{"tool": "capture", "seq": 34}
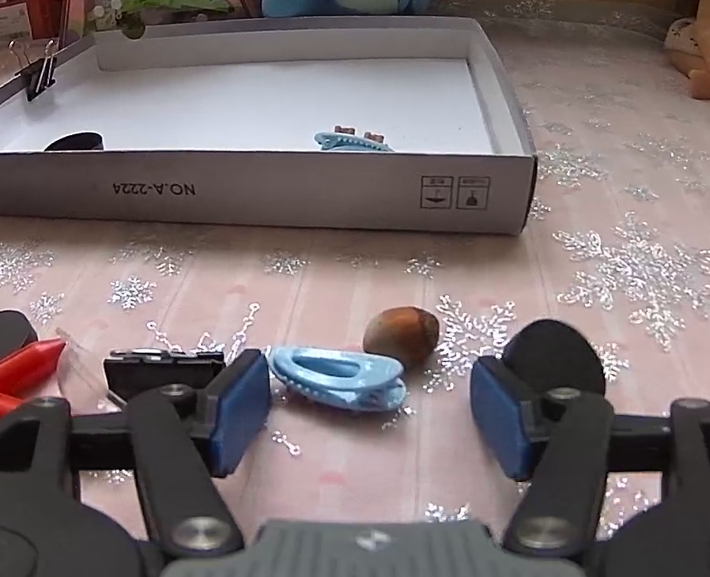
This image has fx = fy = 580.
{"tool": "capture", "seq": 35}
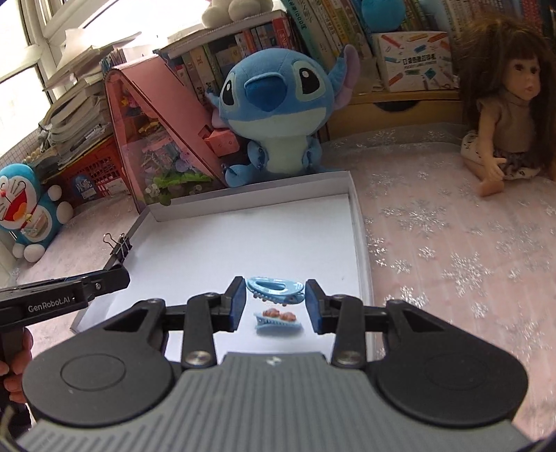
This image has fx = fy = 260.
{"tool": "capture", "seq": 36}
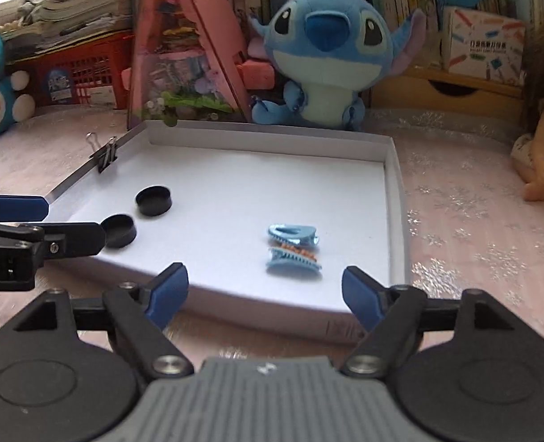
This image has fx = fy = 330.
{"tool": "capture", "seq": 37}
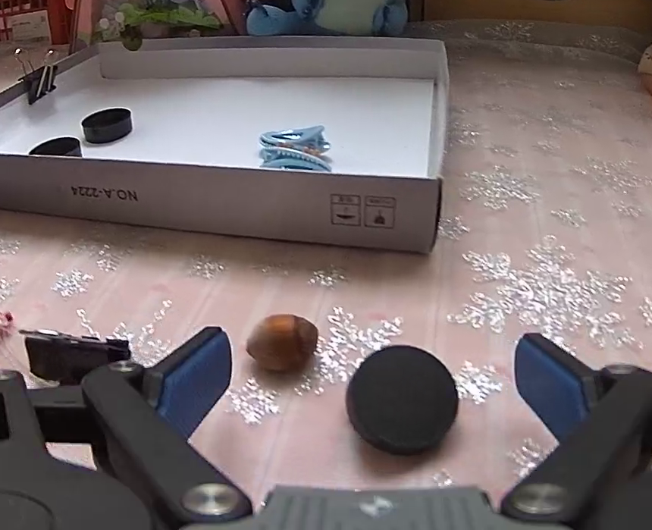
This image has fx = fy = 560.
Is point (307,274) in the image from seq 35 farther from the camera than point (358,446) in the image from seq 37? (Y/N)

Y.

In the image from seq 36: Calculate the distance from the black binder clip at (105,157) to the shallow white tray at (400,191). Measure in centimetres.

~29.7 cm.

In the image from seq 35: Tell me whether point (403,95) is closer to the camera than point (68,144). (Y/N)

Y.

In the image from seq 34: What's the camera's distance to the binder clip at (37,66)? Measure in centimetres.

~34.0 cm.

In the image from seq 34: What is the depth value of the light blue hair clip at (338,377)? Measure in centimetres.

~16.1 cm.

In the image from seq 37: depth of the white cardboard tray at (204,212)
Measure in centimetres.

~24.4 cm.

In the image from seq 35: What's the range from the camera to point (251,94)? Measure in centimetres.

~26.6 cm.

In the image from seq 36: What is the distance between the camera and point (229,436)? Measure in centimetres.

~4.2 cm.

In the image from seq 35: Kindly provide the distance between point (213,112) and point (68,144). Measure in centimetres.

~36.3 cm.

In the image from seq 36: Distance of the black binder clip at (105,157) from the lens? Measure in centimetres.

~32.5 cm.

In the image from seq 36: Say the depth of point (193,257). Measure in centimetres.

~24.8 cm.

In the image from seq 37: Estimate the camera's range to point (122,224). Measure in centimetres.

~25.9 cm.

